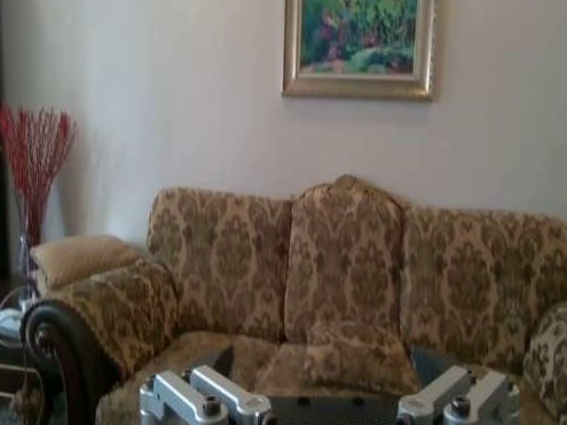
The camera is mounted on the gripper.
| deeper of the spot at column 199, row 140 and the spot at column 453, row 85 | spot at column 199, row 140 |
| the spot at column 83, row 237 distance from lens (meters) | 2.04 |
| the spot at column 559, row 100/the spot at column 154, row 89 farther from lens | spot at column 154, row 89 |
| true distance the spot at column 532, row 18 to the spot at column 36, row 65 (meters) | 2.82 |
| the spot at column 36, row 65 depth (meters) | 2.38 |
